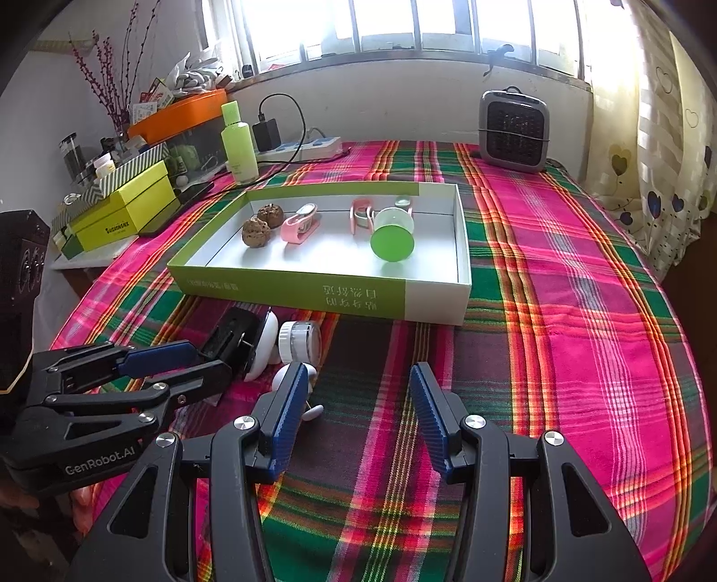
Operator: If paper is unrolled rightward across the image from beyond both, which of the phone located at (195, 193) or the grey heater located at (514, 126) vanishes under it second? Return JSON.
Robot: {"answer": "the grey heater"}
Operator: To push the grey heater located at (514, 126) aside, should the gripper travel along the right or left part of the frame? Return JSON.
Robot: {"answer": "right"}
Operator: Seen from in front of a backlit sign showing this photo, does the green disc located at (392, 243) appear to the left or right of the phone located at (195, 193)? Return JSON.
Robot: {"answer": "right"}
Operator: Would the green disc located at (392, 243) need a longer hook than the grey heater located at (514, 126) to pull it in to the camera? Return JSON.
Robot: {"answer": "no"}
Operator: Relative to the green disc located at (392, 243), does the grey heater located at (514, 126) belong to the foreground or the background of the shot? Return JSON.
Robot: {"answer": "the background"}
